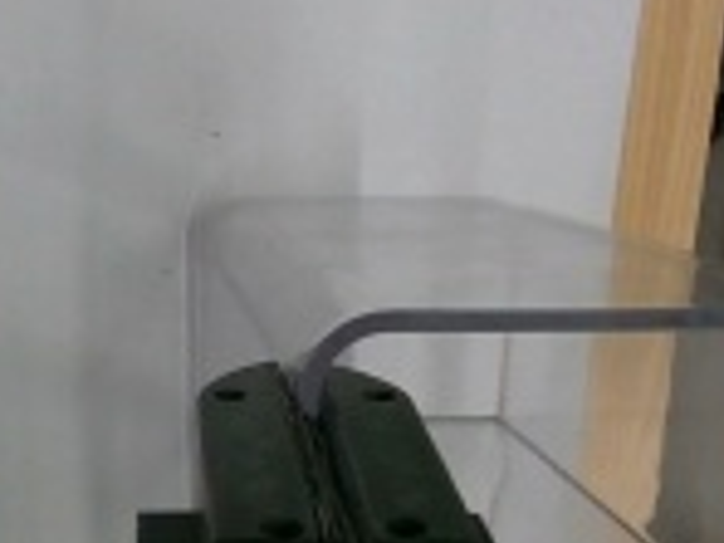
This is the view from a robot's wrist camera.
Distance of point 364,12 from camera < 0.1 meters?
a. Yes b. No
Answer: b
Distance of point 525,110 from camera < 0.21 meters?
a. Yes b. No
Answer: b
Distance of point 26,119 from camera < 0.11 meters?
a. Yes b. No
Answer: b
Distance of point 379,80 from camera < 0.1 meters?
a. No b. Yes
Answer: a
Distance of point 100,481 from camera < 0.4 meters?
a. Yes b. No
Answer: a
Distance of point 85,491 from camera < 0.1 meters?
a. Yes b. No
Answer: b
